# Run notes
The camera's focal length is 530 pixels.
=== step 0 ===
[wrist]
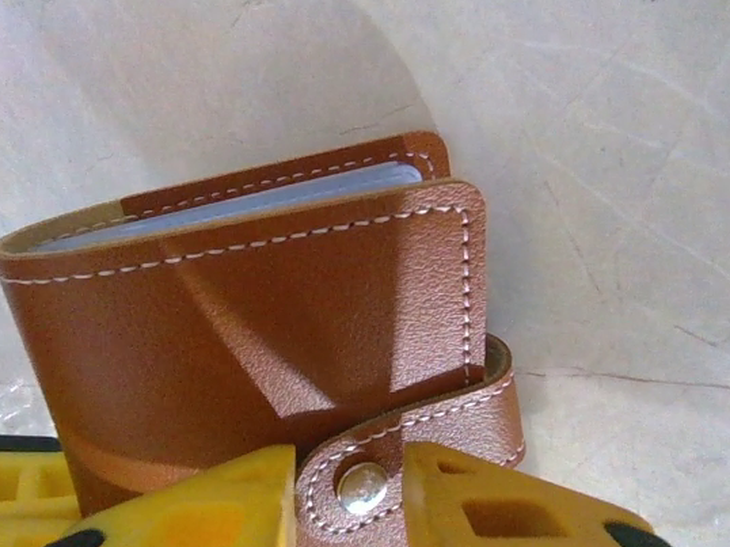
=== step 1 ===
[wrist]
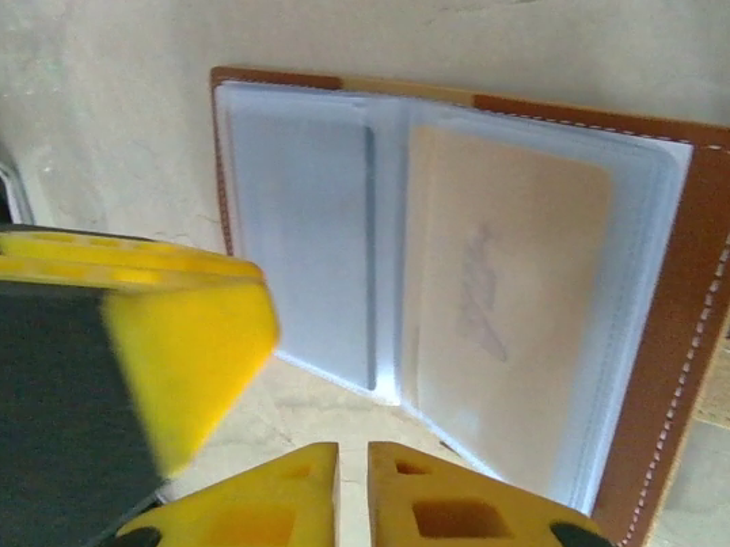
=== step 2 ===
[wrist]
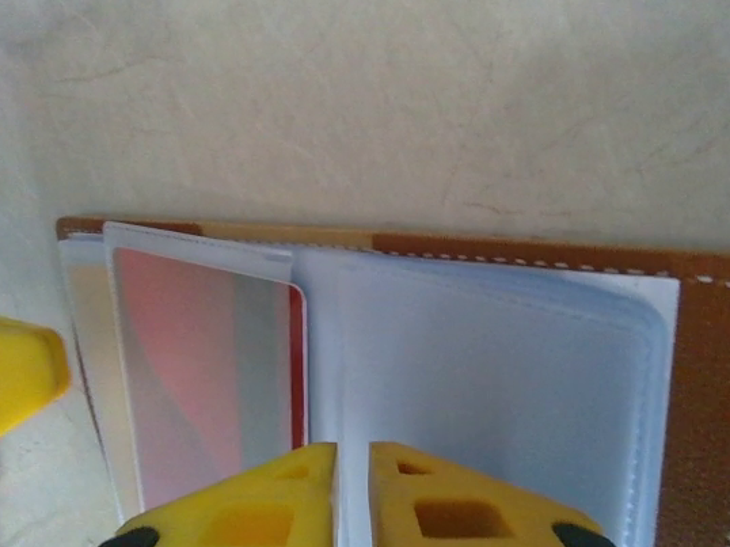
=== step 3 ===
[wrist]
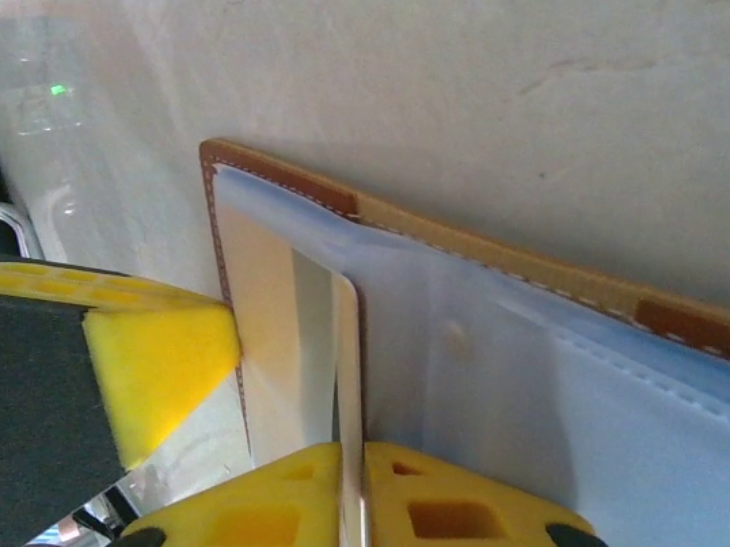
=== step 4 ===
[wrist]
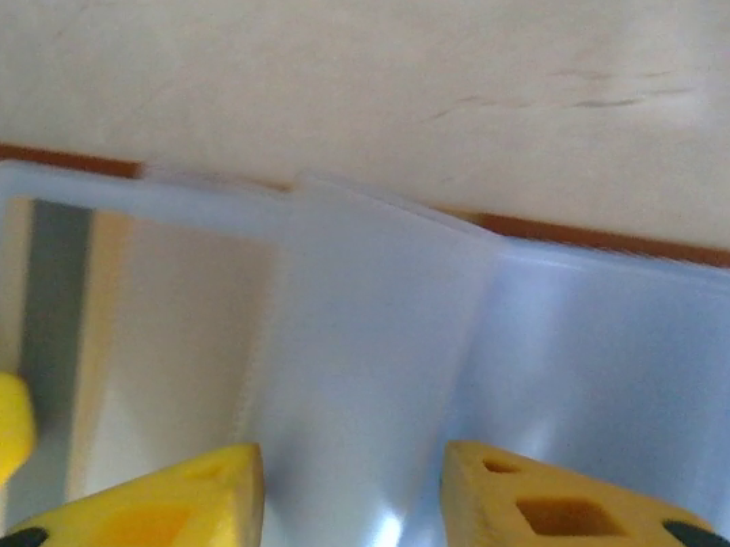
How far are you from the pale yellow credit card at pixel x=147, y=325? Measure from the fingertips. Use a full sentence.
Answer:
The pale yellow credit card at pixel x=147, y=325 is located 4.8 cm from the end effector's fingertips.
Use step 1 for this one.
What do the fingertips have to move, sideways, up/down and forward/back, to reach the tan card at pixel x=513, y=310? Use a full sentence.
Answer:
In the end effector's own frame, reaching the tan card at pixel x=513, y=310 takes a move of 4.3 cm right, 0.2 cm up and 5.3 cm forward.
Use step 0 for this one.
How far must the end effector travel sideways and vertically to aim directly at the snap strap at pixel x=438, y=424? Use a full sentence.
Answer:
Along its own axes, the gripper should go toward the snap strap at pixel x=438, y=424 by 1.5 cm right and 0.8 cm up.
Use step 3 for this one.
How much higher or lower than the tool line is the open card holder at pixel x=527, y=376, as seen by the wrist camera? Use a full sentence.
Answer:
The vertical component of the open card holder at pixel x=527, y=376's offset from the gripper axis, in the wrist image, is 2.8 cm up.
